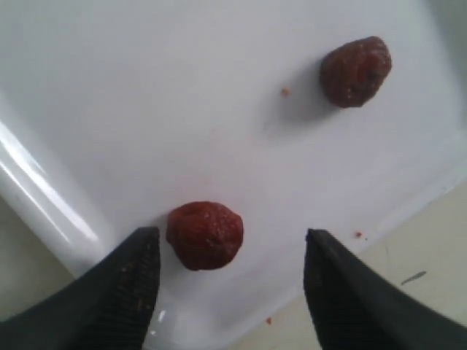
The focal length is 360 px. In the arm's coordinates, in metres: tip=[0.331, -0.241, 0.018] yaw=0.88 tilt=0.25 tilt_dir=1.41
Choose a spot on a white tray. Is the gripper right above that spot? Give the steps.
White tray: pixel (143, 109)
Going straight down, the gripper lands at: (231, 241)
Error right in the image ~ -0.028 m
Error up in the image ~ 0.045 m
Image right, in the arm's axes = (cos(yaw), sin(yaw)) = (cos(0.88), sin(0.88)) = (0.637, 0.771)
Image up, in the arm's axes = (-sin(yaw), cos(yaw)) = (-0.771, 0.637)
Move = error right * image right + error up * image up = -0.028 * (0.637, 0.771) + 0.045 * (-0.771, 0.637) = (-0.053, 0.007) m
New position = tip + move = (0.331, -0.241) + (-0.053, 0.007) = (0.278, -0.234) m
Distance to move = sqrt((-0.053)**2 + 0.007**2) = 0.053 m
Lined up (within 0.02 m)? 0.053 >= 0.02, so no
